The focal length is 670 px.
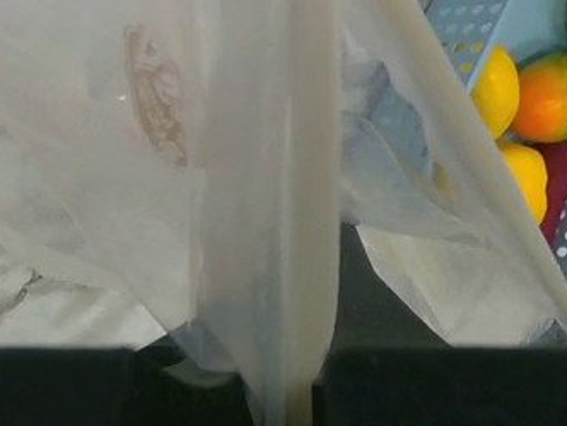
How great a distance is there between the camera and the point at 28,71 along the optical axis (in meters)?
0.31

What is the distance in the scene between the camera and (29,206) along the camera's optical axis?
0.35 metres

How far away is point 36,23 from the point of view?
307 mm

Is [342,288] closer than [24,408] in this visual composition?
No

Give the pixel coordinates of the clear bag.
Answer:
[125,19]

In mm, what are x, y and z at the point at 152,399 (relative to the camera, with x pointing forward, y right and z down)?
(37, -7, 10)

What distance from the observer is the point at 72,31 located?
30.6cm

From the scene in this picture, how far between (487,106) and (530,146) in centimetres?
11.3

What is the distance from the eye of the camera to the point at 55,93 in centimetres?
31.5

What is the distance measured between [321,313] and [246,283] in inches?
0.61

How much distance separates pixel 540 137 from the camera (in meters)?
0.49

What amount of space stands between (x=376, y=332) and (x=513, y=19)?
48.4 cm

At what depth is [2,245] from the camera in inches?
13.76

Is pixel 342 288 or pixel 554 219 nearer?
pixel 342 288

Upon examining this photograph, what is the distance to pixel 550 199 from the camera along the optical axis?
1.657 feet

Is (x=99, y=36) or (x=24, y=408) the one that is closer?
(x=24, y=408)

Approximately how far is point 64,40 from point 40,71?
19 millimetres

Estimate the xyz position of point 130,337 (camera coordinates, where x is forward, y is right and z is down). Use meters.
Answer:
(0.398, -0.085, 0.070)
